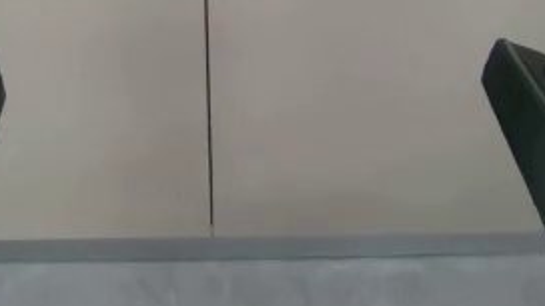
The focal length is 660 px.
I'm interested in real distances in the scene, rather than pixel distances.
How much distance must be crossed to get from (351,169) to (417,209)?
0.107 meters

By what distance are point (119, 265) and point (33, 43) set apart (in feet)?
1.228

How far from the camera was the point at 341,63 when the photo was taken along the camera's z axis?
632 millimetres

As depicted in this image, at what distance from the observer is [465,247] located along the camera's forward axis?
901 mm

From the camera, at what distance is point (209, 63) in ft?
2.029

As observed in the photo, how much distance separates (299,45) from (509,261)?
0.480 meters

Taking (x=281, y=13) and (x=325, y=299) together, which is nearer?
(x=281, y=13)

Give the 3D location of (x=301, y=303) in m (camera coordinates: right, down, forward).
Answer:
(0.033, 0.187, 0.843)

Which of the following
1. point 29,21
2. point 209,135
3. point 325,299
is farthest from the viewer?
point 325,299

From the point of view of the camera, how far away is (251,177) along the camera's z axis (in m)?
0.727

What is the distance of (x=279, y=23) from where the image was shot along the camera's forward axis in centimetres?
59.4

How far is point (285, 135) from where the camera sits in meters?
0.689

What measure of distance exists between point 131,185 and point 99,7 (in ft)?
0.749

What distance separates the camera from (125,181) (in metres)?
0.714

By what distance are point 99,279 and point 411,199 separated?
0.406 m

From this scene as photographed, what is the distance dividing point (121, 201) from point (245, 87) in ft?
0.693

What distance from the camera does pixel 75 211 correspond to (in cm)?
73.8

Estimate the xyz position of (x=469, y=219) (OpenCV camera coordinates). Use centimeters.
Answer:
(22.9, 7.6, 80.3)

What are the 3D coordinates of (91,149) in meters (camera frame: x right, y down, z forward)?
(-0.194, -0.004, 0.677)

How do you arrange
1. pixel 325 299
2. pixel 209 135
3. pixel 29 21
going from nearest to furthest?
pixel 29 21 < pixel 209 135 < pixel 325 299

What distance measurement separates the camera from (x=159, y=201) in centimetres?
74.1

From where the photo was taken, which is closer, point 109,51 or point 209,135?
point 109,51

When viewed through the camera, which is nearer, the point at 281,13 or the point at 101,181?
the point at 281,13
